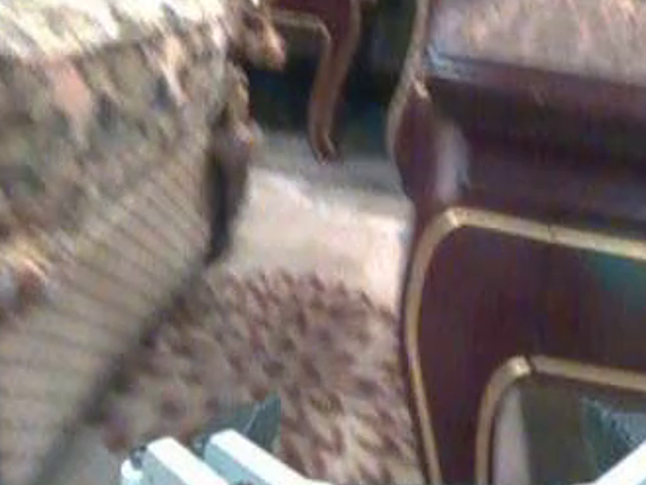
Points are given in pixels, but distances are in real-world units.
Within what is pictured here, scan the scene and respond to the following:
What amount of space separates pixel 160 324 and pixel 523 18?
81.3 cm

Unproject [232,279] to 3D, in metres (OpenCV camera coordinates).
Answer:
(-0.182, 0.056, 1.349)

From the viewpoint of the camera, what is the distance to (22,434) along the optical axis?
0.80 metres

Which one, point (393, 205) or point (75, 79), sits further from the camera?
point (393, 205)

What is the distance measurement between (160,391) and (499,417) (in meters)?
0.64

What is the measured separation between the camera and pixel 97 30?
0.77m

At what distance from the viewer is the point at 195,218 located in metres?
1.22

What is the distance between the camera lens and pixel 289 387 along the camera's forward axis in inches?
42.87

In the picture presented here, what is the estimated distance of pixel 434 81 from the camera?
0.47 m

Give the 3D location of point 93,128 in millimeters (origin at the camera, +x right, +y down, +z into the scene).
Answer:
(-254, -97, 744)

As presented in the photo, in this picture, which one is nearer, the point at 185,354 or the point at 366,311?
the point at 185,354

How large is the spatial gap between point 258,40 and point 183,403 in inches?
27.23

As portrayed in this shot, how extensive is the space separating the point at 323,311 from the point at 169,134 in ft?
1.53

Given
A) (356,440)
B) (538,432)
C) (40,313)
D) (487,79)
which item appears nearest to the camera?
(487,79)

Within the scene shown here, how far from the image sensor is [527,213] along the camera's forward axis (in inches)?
20.39

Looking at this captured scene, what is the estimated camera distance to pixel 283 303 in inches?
50.84

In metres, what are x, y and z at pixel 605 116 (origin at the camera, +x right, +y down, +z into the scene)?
(0.211, -0.070, 0.454)

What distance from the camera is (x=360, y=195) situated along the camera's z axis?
5.783ft

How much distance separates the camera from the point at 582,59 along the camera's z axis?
0.48m

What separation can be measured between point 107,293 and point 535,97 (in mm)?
680

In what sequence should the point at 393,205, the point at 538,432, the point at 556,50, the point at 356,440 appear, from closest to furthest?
1. the point at 556,50
2. the point at 538,432
3. the point at 356,440
4. the point at 393,205

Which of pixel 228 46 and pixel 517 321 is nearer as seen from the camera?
pixel 517 321

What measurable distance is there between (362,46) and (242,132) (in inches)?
25.20
